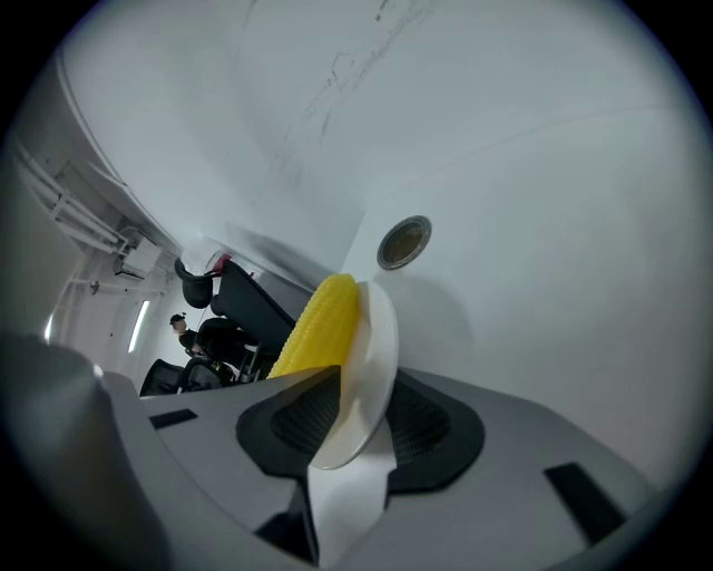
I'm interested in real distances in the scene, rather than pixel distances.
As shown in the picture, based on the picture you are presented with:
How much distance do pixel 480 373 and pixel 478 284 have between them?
0.053 meters

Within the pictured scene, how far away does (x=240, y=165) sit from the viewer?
0.882ft

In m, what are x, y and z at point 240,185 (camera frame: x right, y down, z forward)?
(-0.294, -0.244, 0.329)

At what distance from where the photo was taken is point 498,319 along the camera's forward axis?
75mm

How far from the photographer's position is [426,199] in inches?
6.88

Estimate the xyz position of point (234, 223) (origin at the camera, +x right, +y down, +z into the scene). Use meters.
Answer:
(-0.478, -0.233, 0.538)

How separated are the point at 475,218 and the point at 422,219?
2.29 inches

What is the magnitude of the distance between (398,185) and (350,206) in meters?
0.108

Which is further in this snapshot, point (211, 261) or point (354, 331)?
point (211, 261)

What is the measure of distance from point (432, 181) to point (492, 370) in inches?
8.14

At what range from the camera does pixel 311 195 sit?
0.310 metres

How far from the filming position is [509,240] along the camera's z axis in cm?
8.6

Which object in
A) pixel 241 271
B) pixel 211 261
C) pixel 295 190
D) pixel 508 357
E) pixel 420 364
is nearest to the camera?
pixel 508 357

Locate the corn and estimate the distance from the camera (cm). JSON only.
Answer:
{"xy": [316, 329], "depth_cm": 11.8}

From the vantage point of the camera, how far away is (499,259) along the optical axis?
88mm

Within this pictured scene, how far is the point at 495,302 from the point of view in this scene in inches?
3.18

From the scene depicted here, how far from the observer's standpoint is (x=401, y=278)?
15.0 centimetres

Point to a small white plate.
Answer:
(374, 356)

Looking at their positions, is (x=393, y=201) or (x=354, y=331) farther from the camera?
(x=393, y=201)
